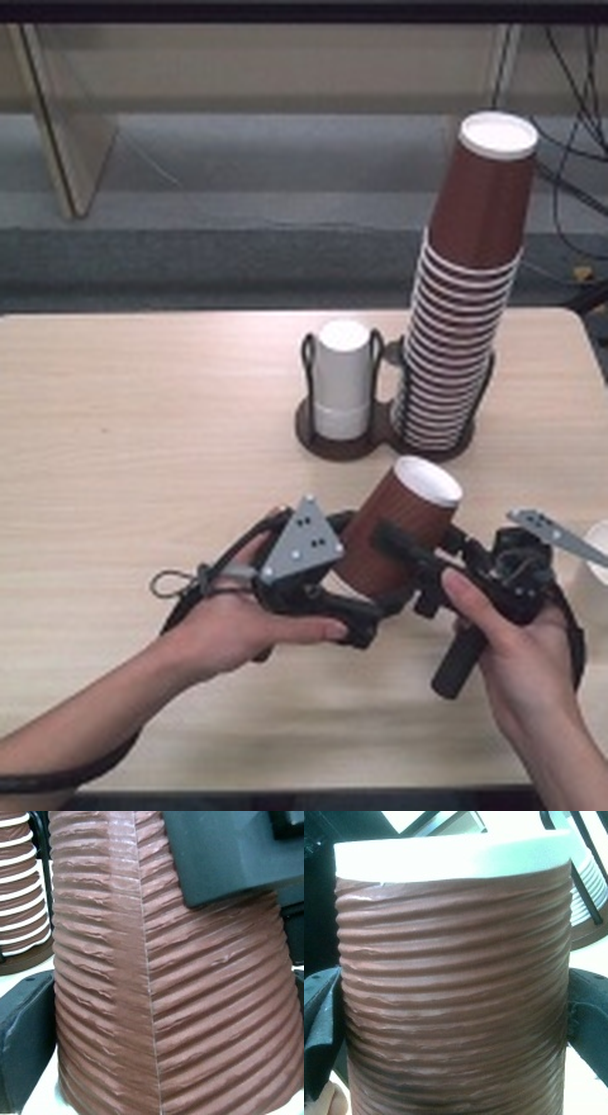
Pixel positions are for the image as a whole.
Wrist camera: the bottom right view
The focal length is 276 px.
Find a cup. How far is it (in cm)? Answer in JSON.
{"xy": [451, 987], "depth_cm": 6.1}
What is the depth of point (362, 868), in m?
0.061
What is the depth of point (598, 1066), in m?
0.076
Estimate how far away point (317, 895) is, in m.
1.415
